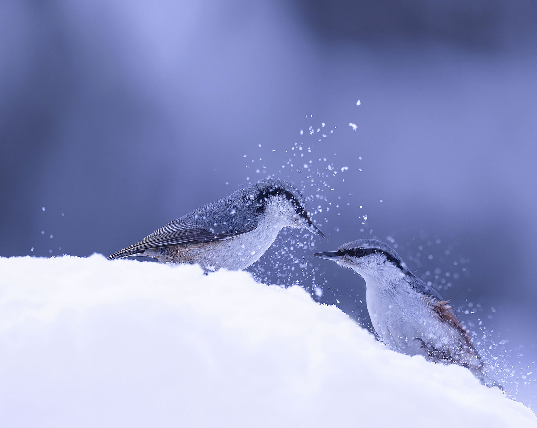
What's nearer the camera in this picture, the spot at (x=465, y=352) or the spot at (x=250, y=253)?
A. the spot at (x=250, y=253)
B. the spot at (x=465, y=352)
Answer: B
which one is more distant the nuthatch bird seen at (x=229, y=228) or the spot at (x=131, y=327)
A. the nuthatch bird seen at (x=229, y=228)
B. the spot at (x=131, y=327)
Answer: A
How far away does the spot at (x=142, y=347) sit from the point where this was shot?
A. 191 millimeters
B. 101 millimeters
Answer: A
Length of the straight line joining the nuthatch bird seen at (x=229, y=228) and the spot at (x=131, y=327)?
A. 265 millimeters
B. 128 millimeters
Answer: B
Now find how far the spot at (x=465, y=352) is from the spot at (x=250, y=253).
A. 124 millimeters
B. 248 millimeters
Answer: A
